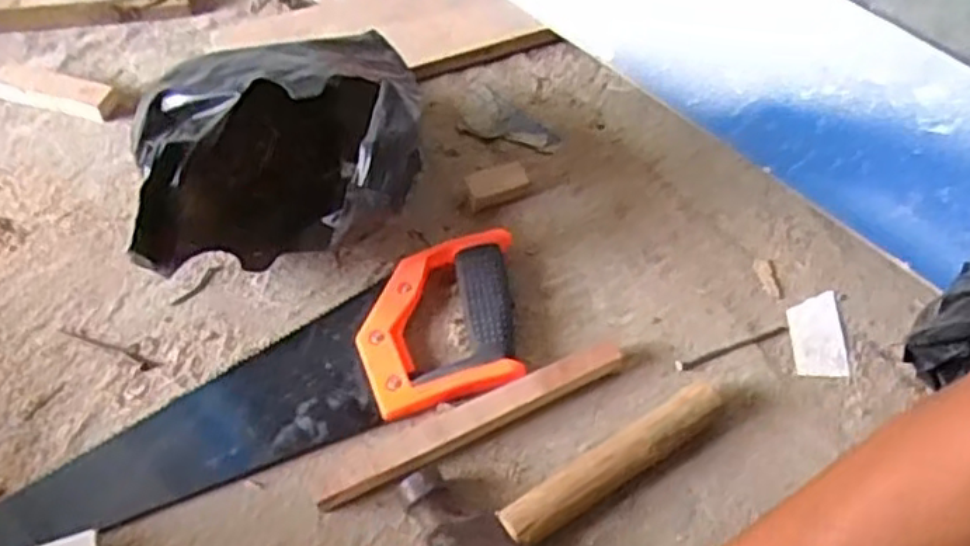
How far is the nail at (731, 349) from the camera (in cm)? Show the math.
Endpoints: (676, 369), (787, 331)
True size ≈ 8.6 cm
Size in the image = sqrt((787 - 676)^2 + (369 - 331)^2) = 117 px
Focal length ≈ 840 px
Distance = focal length * true size / size in the image = 840 * 8.6 / 117 = 61.7 cm
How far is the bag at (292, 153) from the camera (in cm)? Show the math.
Endpoints: (131, 150), (421, 150)
True size ≈ 20.6 cm
Size in the image = 421 - 131 = 290 px
Distance = focal length * true size / size in the image = 840 * 20.6 / 290 = 59.7 cm
